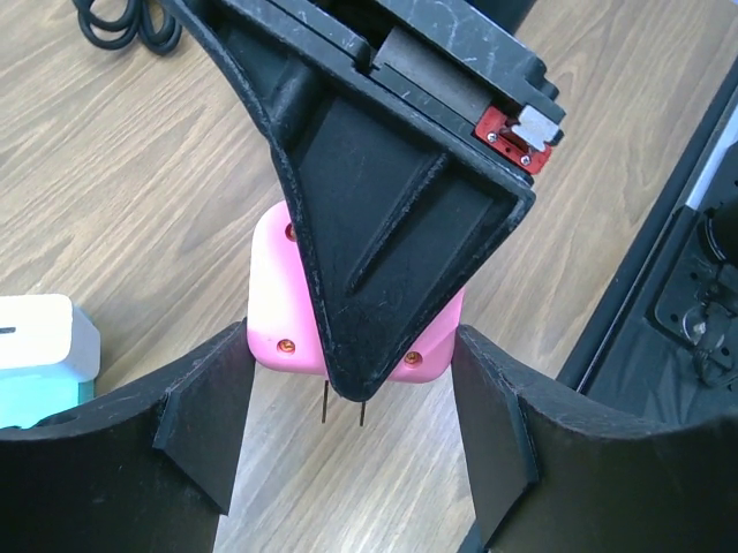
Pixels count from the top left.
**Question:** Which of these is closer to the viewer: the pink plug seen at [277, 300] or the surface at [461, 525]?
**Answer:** Should be the pink plug seen at [277, 300].

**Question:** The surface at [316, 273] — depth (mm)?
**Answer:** Depth: 124 millimetres.

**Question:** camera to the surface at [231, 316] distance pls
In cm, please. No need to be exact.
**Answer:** I'd estimate 29 centimetres.

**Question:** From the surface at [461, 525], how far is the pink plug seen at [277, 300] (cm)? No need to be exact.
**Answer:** Around 20 centimetres, point to point.

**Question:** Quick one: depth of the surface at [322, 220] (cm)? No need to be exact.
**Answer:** Roughly 12 centimetres from the viewpoint.

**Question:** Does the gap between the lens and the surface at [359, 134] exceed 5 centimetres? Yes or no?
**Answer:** yes

